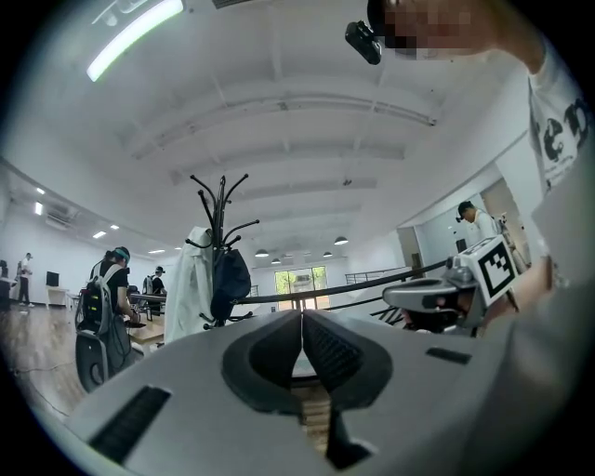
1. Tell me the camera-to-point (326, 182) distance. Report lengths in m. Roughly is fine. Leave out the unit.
3.9
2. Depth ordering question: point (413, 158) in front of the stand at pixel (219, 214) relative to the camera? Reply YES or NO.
NO
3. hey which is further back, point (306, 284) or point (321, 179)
point (306, 284)
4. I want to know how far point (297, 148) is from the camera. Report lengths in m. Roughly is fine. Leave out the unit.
2.6
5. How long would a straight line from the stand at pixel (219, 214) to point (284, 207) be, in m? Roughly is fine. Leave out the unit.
4.4
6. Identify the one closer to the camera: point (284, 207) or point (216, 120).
point (216, 120)
